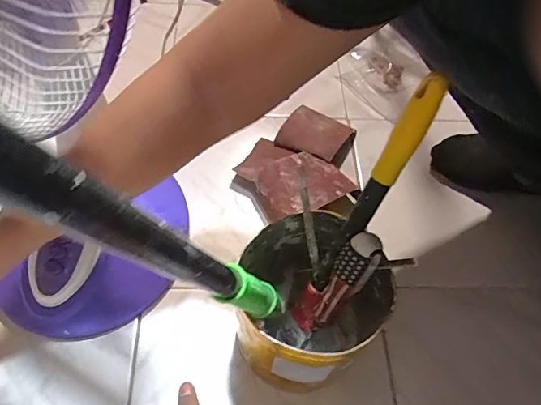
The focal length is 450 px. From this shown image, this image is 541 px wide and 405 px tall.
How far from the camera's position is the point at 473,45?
37.8cm

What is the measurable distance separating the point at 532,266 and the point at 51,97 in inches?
24.78

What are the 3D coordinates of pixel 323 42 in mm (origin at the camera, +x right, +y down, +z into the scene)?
(39, -119, 335)

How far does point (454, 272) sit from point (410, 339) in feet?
0.380

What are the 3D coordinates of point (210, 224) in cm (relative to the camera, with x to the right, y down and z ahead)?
(-8.3, 3.1, 62.4)

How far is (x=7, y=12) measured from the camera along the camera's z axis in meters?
0.295

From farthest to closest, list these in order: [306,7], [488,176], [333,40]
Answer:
[488,176] → [333,40] → [306,7]

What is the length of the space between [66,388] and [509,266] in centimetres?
59.0

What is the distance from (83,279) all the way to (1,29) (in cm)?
31.1

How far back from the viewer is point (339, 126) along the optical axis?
72.9 cm

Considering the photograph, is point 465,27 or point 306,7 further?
point 465,27

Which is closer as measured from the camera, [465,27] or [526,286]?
[465,27]

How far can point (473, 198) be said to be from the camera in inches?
26.87

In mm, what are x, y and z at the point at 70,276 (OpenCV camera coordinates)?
(-233, 87, 526)

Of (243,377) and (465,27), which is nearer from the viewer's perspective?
(465,27)

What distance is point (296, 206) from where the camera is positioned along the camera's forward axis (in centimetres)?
60.3

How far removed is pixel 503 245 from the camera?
2.126 ft

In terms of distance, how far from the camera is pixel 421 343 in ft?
1.957

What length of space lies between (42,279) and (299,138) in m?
0.401

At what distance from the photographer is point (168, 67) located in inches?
14.55

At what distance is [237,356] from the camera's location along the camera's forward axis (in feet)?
1.757

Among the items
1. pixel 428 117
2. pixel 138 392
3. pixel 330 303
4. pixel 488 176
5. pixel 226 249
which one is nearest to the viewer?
pixel 428 117

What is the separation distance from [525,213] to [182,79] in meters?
0.552
